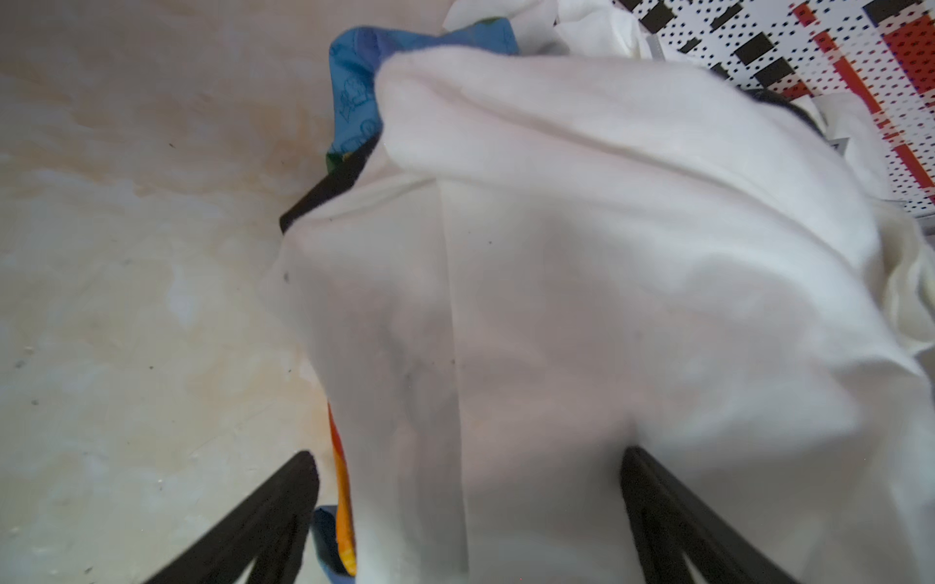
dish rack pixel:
Not in this picture
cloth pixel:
<354, 75>
